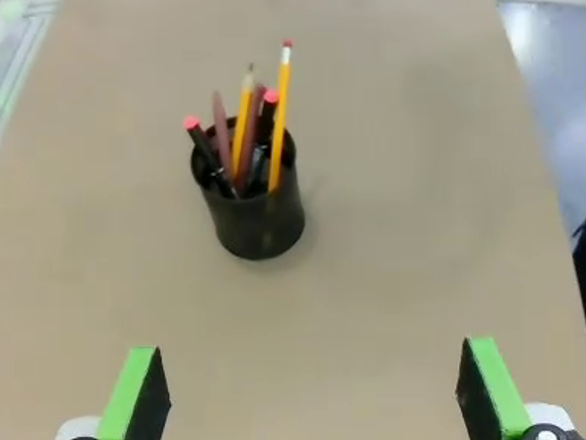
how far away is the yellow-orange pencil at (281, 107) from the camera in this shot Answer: Approx. 41.6 cm.
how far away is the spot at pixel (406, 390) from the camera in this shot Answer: Approx. 41.6 cm.
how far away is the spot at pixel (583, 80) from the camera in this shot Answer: Approx. 181.4 cm.
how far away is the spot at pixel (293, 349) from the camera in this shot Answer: Approx. 44.3 cm.
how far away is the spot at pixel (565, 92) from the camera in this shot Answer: Approx. 178.4 cm.
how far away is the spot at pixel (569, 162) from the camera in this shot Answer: Approx. 162.9 cm.
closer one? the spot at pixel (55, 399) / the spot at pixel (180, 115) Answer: The spot at pixel (55, 399).
